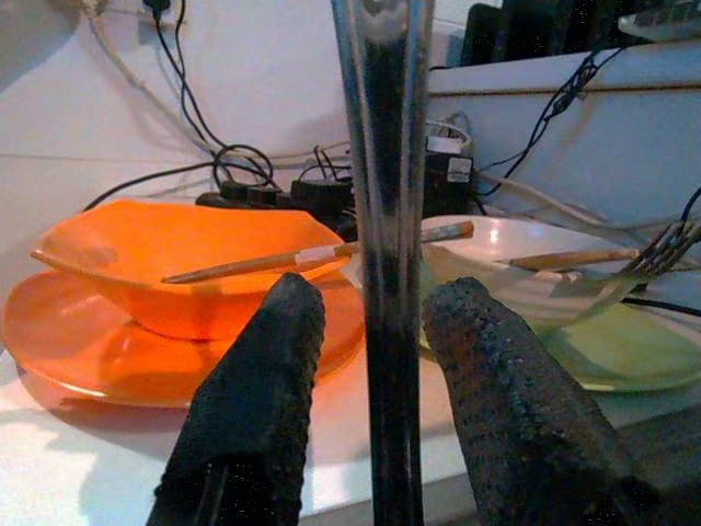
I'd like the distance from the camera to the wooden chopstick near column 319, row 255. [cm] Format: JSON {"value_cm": 27.4}
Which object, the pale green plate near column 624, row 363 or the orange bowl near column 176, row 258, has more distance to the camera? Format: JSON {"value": "orange bowl"}
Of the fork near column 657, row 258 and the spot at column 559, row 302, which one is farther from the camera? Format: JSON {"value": "spot at column 559, row 302"}
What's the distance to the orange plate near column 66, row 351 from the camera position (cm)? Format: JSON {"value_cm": 23.9}
